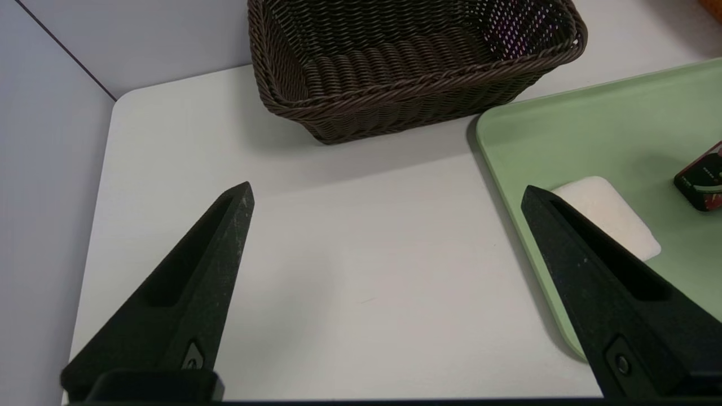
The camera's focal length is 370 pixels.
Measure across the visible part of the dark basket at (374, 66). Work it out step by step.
Actual size ≈ 26.7 cm
Edge pixels: (255, 71), (547, 71)
Size in the image = 547 − 255 = 292 px
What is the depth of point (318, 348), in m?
0.312
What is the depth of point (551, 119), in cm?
39.7
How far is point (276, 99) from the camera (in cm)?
32.0
